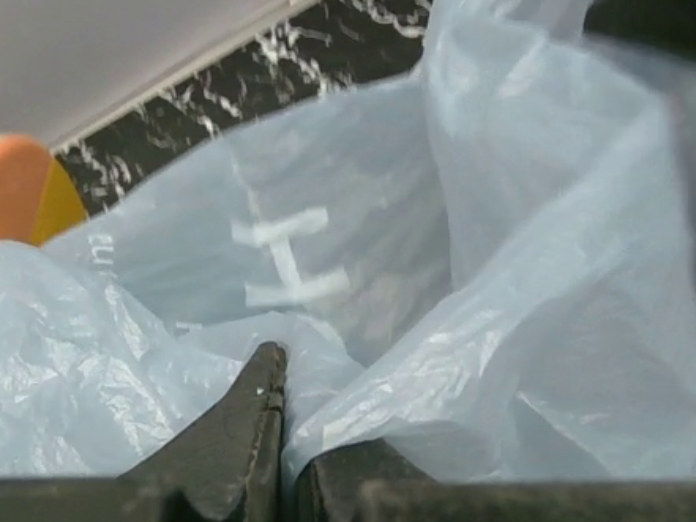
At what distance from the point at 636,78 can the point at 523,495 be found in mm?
269

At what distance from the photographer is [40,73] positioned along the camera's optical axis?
68.3cm

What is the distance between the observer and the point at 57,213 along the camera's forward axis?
51.8 cm

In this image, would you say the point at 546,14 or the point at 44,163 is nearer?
the point at 546,14

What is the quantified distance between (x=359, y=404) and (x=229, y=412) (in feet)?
0.06

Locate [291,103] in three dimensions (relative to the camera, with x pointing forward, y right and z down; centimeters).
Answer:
(77.6, -6.6, -17.8)

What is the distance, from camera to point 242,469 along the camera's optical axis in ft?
0.26

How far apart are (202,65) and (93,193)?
0.683ft

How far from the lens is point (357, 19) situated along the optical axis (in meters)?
0.84

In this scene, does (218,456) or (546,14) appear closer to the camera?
(218,456)

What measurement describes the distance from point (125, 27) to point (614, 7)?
1.949 ft

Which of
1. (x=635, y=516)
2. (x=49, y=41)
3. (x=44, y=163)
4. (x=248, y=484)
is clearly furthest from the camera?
(x=49, y=41)

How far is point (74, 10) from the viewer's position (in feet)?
2.18

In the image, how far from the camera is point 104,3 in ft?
2.25

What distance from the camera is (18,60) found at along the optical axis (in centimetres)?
65.6

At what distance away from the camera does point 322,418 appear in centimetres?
9.8

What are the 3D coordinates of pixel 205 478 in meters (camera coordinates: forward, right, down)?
(0.077, -0.016, 0.025)

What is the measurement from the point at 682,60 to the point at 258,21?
2.188ft

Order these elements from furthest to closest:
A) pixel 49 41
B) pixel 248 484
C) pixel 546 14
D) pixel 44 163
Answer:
pixel 49 41 > pixel 44 163 > pixel 546 14 > pixel 248 484

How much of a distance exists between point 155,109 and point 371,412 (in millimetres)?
729

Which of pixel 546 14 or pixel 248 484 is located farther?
pixel 546 14

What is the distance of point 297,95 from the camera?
2.564 ft

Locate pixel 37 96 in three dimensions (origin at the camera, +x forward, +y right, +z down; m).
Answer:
(0.700, -0.328, -0.173)
